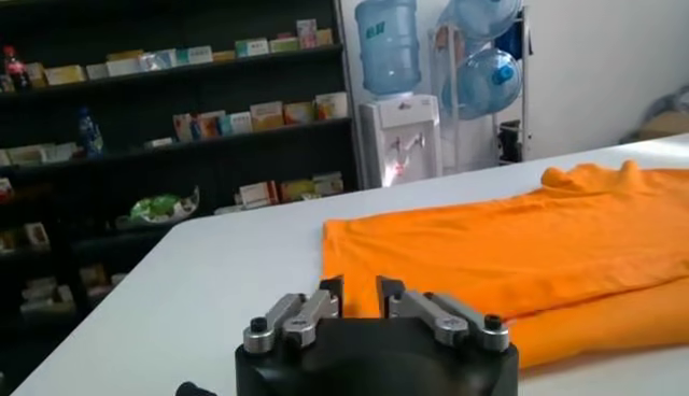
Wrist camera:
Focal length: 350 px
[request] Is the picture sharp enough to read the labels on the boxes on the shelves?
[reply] No, the image is too soft and the shelves too dark to read the labels on the boxes.
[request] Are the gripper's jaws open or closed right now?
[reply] The gripper is open, with a visible gap between its two fingers.
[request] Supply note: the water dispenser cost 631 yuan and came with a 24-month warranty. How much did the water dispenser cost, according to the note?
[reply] The water dispenser cost 631 yuan.
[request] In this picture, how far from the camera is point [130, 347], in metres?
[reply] 0.31 m.
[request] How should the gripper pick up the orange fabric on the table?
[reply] Pinch it gently by an edge or a raised fold and lift slowly so it doesn't bunch up.
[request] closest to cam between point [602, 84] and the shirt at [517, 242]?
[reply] The shirt at [517, 242].
